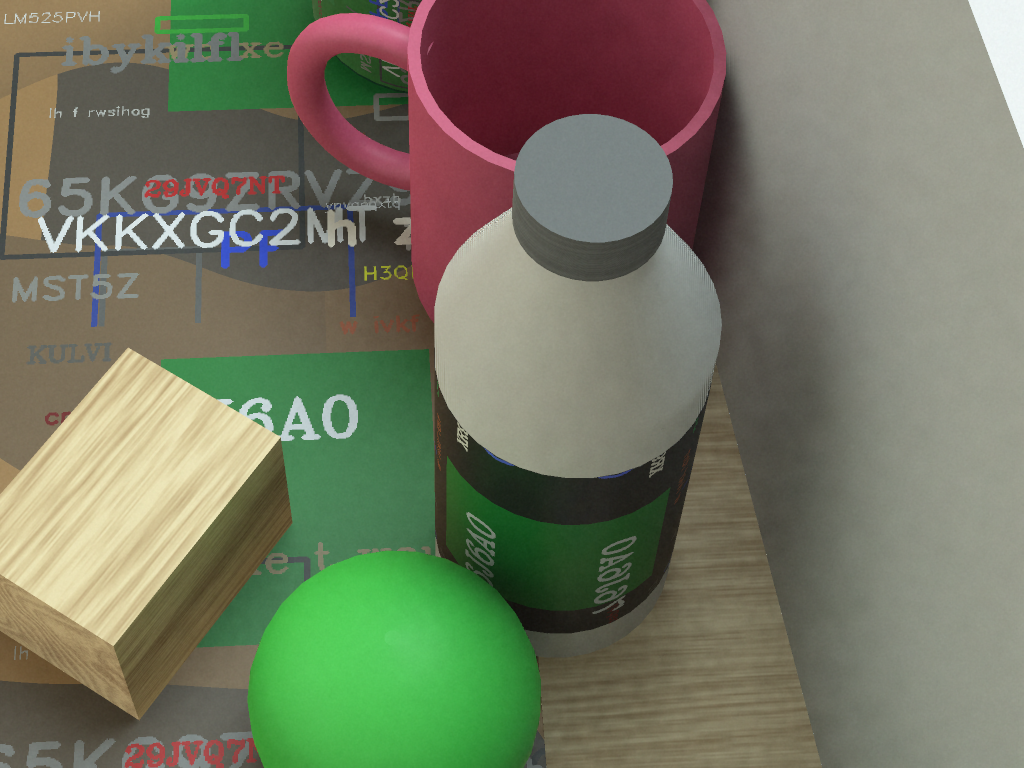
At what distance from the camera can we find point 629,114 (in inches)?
21.73

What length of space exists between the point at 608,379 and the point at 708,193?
14.2 centimetres

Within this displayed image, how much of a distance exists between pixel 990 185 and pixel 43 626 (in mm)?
254

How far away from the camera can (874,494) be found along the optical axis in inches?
16.30

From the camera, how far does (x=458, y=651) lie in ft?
1.422

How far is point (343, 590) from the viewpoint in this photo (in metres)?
0.441

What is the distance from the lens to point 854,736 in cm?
45.5

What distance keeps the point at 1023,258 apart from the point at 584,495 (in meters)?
0.135

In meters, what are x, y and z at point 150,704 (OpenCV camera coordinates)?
(-0.088, 0.078, 0.491)

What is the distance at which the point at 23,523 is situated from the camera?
466mm

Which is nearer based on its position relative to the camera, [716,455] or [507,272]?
[507,272]

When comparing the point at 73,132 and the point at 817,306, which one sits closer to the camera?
the point at 817,306

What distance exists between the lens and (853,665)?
0.448m

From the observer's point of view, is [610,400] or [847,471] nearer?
[610,400]

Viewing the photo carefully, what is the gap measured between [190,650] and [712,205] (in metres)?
0.175

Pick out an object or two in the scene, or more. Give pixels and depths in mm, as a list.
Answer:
- block (137, 530): 466 mm
- ball (394, 670): 428 mm

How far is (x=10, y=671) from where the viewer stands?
49.5 centimetres

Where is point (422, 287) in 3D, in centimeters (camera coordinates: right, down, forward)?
(-2.4, -2.6, 54.6)
